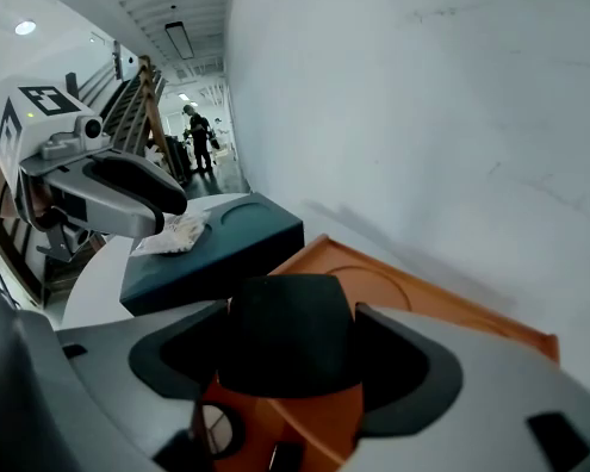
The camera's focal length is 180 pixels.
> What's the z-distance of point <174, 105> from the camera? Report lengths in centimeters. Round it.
Approx. 316 cm
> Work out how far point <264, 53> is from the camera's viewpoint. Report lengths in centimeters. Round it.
Approx. 52 cm
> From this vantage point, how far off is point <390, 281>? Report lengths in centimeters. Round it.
Approx. 15 cm
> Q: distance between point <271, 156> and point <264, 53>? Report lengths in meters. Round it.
Approx. 0.49 m
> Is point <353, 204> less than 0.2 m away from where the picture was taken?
No
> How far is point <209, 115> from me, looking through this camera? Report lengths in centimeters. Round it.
Approx. 364 cm
